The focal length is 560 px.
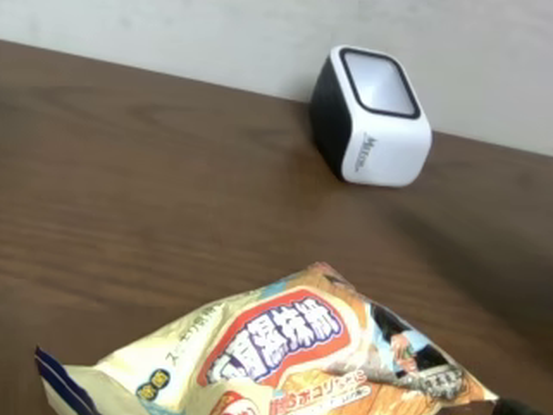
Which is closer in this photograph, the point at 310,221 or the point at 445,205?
the point at 310,221

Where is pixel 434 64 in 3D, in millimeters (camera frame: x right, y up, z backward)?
(175, 159, -658)

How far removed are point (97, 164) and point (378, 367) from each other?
26.2 centimetres

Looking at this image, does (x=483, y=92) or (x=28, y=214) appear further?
(x=483, y=92)

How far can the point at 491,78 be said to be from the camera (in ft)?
2.244

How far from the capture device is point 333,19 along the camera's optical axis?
0.602 m

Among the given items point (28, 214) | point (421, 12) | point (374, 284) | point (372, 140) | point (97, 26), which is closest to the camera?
point (28, 214)

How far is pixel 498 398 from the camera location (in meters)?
0.366

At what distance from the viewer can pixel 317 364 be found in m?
0.258

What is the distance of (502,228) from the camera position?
563 millimetres

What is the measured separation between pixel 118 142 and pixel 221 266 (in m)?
0.155

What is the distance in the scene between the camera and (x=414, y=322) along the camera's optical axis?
1.303 feet

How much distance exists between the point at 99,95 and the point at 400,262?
304mm

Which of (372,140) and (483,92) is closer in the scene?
(372,140)

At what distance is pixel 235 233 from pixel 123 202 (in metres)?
0.084

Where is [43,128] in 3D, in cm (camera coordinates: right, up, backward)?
(-18.7, 6.4, -43.4)

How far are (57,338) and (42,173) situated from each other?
15.1cm

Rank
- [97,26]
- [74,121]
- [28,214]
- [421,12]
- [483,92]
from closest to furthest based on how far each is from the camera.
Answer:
[28,214] → [74,121] → [97,26] → [421,12] → [483,92]

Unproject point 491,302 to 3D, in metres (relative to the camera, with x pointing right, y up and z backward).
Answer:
(0.165, -0.074, -0.452)

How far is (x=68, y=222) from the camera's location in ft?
1.165

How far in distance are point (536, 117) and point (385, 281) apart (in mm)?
420

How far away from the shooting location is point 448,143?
2.278 ft

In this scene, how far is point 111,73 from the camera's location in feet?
1.806
